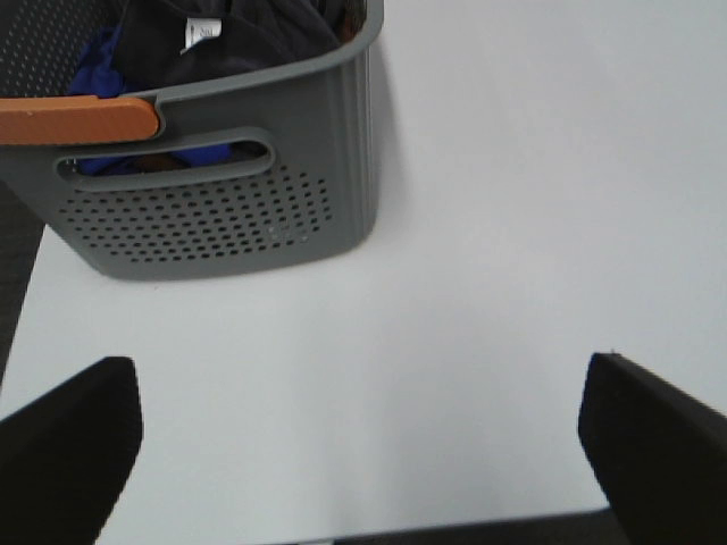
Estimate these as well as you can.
(1) find the forward offset of the dark charcoal towel seen at (257,34) from the fingertips along the tool axis
(Unit: cm) Just the number.
Solution: 34.9
(2) In this wrist-cam shot, is the dark charcoal towel seen at (257,34) on the left or the right side of the fingers?
Solution: left
(3) up or down, gripper frame, gripper line to the dark charcoal towel seen at (257,34), how far
(Unit: cm)
Solution: up 7.2
(4) Should the hand be moved left or right to match up with the grey perforated basket seen at (216,221)?
Solution: left
(5) hmm, the orange handle seen at (74,119)... left of my hand or right?
Solution: left
(6) Robot, how far forward along the approach axis is the orange handle seen at (74,119) from your fingertips in cm? Just the number.
Solution: 17.7
(7) In the approach direction, what's the distance between the fingertips and the grey perforated basket seen at (216,221) in cm? Just the number.
Solution: 25.3
